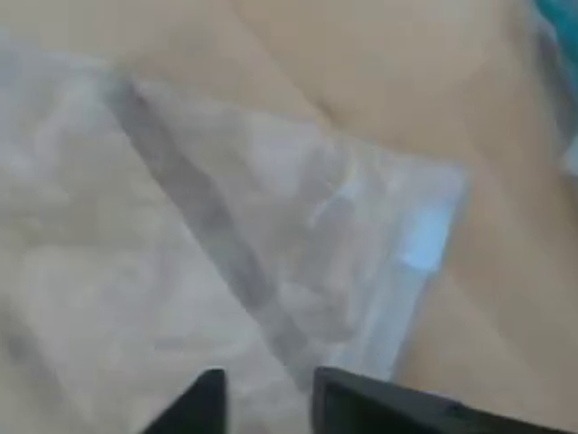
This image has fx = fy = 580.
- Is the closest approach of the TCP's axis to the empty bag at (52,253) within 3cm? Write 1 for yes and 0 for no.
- 0
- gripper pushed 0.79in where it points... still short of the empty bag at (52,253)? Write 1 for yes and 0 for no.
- 1
